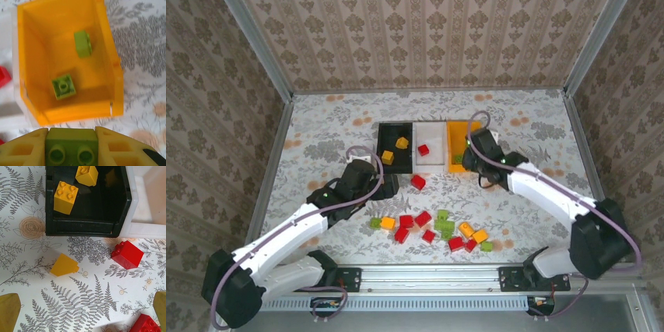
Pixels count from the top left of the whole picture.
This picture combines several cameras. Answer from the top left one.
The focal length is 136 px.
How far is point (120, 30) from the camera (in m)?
0.234
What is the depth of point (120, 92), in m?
0.154
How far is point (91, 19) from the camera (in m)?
0.234
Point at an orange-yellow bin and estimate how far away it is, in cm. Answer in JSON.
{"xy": [78, 112], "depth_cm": 18.5}
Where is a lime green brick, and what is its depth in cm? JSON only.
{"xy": [72, 147], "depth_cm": 7.0}
